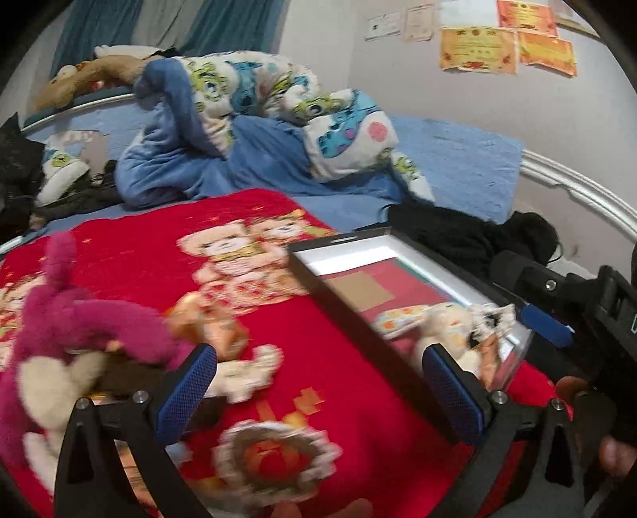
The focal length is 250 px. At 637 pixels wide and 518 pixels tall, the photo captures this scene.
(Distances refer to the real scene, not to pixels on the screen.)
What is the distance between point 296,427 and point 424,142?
3.577 ft

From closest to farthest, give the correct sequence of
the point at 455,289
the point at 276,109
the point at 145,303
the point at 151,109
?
the point at 145,303 < the point at 455,289 < the point at 151,109 < the point at 276,109

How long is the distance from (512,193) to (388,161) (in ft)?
1.690

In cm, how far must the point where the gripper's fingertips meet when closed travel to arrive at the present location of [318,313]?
15.7

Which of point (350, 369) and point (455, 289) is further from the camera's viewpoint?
point (455, 289)

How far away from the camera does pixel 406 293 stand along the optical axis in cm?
32.3

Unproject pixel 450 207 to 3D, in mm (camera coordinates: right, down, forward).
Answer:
(522, -261, 848)

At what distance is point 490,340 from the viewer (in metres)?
0.197

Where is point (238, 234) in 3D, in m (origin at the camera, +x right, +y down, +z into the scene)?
(-0.158, -0.074, 0.452)

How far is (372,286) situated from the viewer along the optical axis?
332mm

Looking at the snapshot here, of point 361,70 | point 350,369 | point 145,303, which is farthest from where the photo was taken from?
point 361,70

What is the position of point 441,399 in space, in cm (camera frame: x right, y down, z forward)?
(5.1, 5.3, 8.2)

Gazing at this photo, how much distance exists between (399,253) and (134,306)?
15.65 inches

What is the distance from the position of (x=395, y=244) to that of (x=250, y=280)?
26.3 centimetres

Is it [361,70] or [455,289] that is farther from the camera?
[361,70]

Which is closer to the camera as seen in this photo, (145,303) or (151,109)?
(145,303)

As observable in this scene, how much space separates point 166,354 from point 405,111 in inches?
48.39

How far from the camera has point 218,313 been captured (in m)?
0.210

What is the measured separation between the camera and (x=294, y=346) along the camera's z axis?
23.5cm

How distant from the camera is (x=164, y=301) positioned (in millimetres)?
264

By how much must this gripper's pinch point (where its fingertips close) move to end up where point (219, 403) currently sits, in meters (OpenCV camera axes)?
(-0.070, 0.058, 0.015)

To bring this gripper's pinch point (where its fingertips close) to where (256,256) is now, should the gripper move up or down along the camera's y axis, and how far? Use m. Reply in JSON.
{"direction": "up", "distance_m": 0.061}

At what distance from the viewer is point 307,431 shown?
15.2cm

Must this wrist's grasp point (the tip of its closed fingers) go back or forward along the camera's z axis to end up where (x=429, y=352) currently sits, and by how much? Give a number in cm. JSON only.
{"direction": "back", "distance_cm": 3.2}

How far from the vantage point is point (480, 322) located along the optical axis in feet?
0.737

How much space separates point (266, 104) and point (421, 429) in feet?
4.053

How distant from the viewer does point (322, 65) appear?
103.8 centimetres
